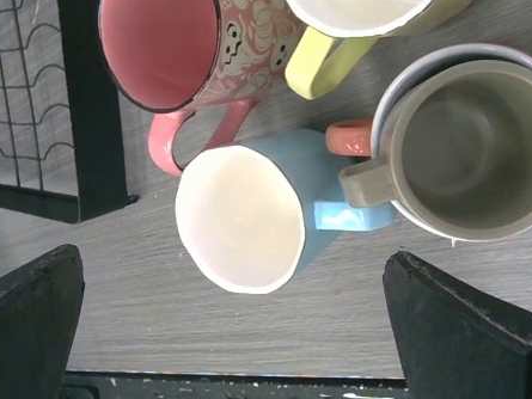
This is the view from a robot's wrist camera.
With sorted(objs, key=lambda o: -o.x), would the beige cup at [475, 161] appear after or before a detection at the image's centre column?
before
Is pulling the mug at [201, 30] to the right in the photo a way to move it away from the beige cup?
no
